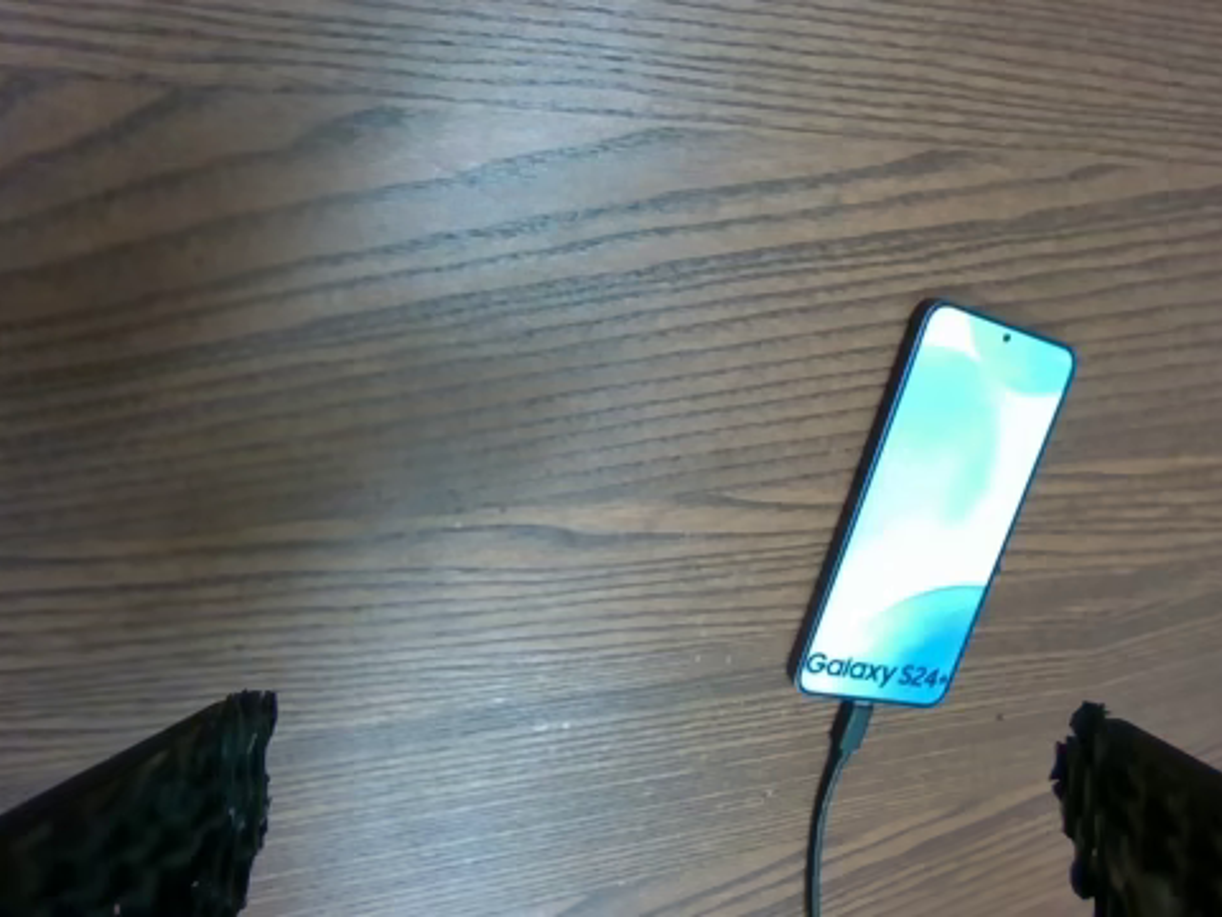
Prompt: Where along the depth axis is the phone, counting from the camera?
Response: 30.8 centimetres

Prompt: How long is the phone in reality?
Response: 15.5 centimetres

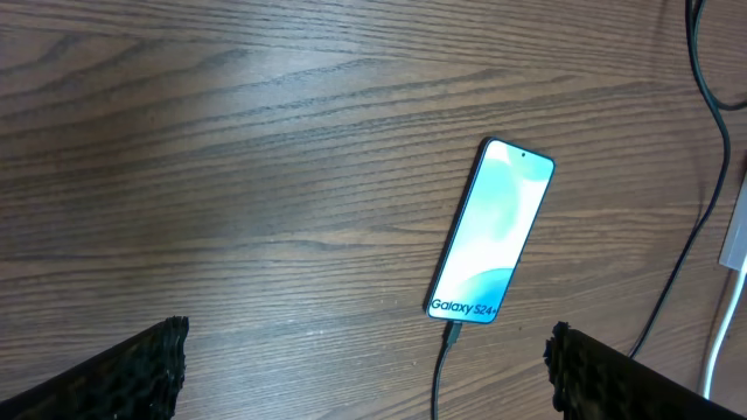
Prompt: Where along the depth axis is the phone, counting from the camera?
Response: 30.8 centimetres

